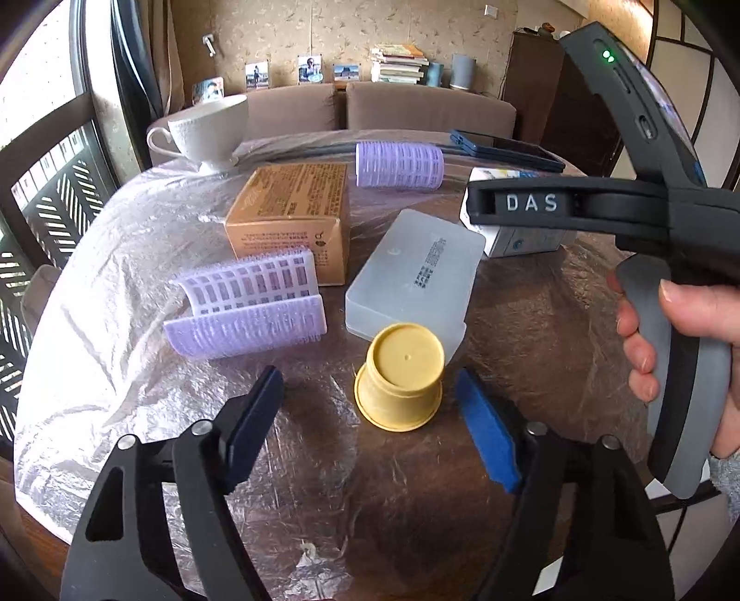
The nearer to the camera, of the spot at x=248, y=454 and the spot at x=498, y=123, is the spot at x=248, y=454.
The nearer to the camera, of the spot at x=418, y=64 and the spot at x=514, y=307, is the spot at x=514, y=307.
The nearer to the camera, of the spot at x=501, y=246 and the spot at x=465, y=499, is the spot at x=465, y=499.
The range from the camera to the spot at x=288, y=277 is 12 cm.
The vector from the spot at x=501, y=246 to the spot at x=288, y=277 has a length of 13 cm.
